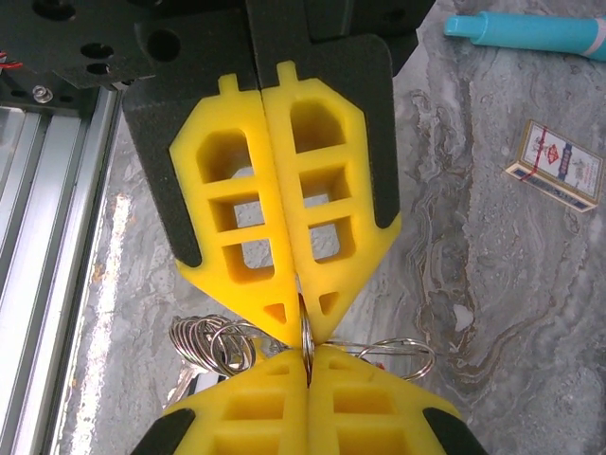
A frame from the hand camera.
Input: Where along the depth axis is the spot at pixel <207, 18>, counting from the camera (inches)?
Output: 2.8
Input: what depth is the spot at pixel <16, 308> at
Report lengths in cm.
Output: 24.9
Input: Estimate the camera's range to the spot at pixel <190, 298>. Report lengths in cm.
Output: 27.0
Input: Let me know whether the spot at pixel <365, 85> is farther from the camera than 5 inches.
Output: no
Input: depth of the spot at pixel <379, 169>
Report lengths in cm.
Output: 8.0
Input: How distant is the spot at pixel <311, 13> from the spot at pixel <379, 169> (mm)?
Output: 33
